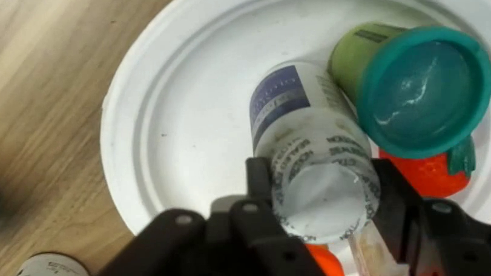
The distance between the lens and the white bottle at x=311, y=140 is 0.151 m.
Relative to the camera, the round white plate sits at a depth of 0.202 m.
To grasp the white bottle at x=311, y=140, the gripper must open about 0.036 m.
